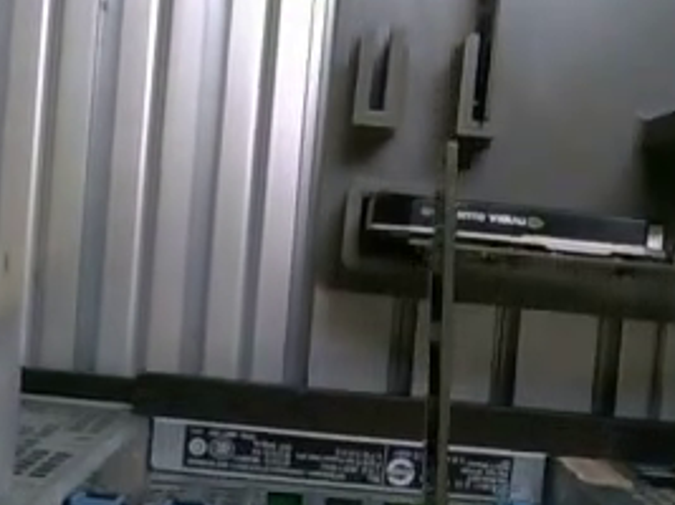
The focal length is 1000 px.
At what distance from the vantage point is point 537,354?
0.376 meters

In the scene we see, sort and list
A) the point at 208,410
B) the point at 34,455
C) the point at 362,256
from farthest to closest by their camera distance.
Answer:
the point at 208,410 → the point at 362,256 → the point at 34,455

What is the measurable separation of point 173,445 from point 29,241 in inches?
3.66

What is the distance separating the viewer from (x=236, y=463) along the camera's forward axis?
1.176 feet

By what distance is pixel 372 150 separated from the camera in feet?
1.206

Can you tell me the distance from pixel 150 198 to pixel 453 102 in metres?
0.117

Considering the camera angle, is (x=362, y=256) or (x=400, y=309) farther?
(x=400, y=309)

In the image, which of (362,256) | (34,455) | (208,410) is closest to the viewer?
(34,455)

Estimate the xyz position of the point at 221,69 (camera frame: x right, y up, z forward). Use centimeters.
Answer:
(-4.3, 6.8, 37.4)

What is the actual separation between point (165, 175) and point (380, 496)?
142 mm

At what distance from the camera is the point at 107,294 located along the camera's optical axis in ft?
1.216

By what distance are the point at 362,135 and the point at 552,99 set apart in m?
0.071

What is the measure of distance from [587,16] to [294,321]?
157 mm

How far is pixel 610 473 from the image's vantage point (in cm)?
33.6

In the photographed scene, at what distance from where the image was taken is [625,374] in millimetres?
377

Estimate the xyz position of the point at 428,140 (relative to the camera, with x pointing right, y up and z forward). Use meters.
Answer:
(0.033, 0.041, 0.367)

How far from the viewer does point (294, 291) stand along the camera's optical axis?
0.373m

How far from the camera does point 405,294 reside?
372 millimetres

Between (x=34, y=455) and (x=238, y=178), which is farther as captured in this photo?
(x=238, y=178)

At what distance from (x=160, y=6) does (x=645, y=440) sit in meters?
0.240

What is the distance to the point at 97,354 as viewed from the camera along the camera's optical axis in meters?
0.370

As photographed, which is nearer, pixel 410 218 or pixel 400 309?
pixel 410 218

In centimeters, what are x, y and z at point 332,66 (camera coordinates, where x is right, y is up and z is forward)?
(-0.2, 6.8, 37.2)
